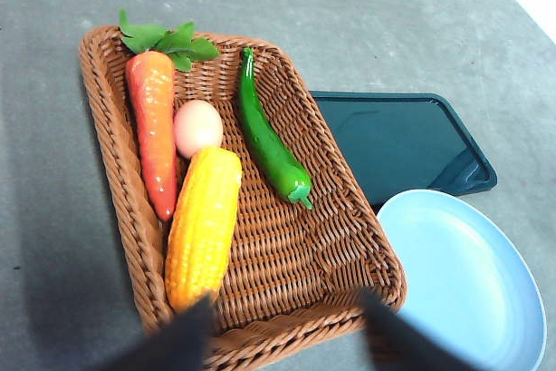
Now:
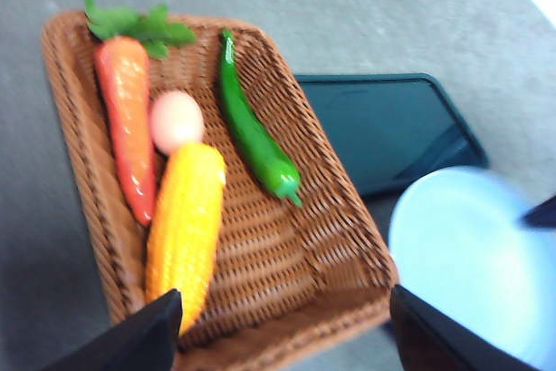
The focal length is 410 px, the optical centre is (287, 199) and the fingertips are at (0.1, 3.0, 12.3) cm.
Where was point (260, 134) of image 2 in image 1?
[275, 143]
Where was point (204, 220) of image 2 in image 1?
[221, 215]
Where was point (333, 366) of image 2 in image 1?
[340, 363]
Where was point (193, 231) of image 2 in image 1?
[210, 225]
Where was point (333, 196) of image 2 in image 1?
[343, 201]
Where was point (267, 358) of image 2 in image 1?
[278, 343]
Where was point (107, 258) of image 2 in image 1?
[133, 244]
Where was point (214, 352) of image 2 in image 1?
[227, 339]
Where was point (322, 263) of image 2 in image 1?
[331, 264]
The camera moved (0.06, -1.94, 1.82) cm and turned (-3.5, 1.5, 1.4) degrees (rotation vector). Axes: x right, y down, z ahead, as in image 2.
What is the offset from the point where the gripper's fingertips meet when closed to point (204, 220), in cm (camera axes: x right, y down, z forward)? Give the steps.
Same point in image 1: (221, 215)
Lens distortion: small
Without the rotation = (221, 215) rotated by (3.5, -1.5, -1.4) degrees = (210, 192)
Shift in y = 192 - 220 = -28 px
Pixels from centre = 192 - 199 = -7 px
Depth = (focal length * move down - pixels from centre * move ahead) / shift = (410 * (-1.94) - (-7) * 1.82) / (-28) = (-795.4 - (-12.74)) / (-28) = -782.66 / (-28) = 28.0 cm
Right of the camera = (x - centre x) * depth / focal length = (204 - 287) * 28.0 / 410 = -5.7 cm
Down from the camera = (y - centre y) * depth / focal length = (220 - 199) * 28.0 / 410 = 1.4 cm
From the fingertips = (right, down, depth) - fingertips = (-5.7, 1.4, 28.0) - (0.1, 3.0, 12.3) = (-5.8, -1.6, 15.7) cm
If I closed now, would that point be between the fingertips? no
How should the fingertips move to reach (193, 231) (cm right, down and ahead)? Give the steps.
Same point in image 1: (210, 225)
Lens distortion: small
Without the rotation = (210, 225) rotated by (3.5, -1.5, -1.4) degrees = (199, 202)
Shift in y = 202 - 231 = -29 px
Pixels from centre = 202 - 199 = 3 px
Depth = (focal length * move down - pixels from centre * move ahead) / shift = (410 * (-1.94) - 3 * 1.82) / (-29) = (-795.4 - 5.46) / (-29) = -800.86 / (-29) = 27.6 cm
Right of the camera = (x - centre x) * depth / focal length = (193 - 287) * 27.6 / 410 = -6.3 cm
Down from the camera = (y - centre y) * depth / focal length = (231 - 199) * 27.6 / 410 = 2.2 cm
From the fingertips = (right, down, depth) - fingertips = (-6.3, 2.2, 27.6) - (0.1, 3.0, 12.3) = (-6.4, -0.8, 15.3) cm
If I closed now, would that point be between the fingertips? no
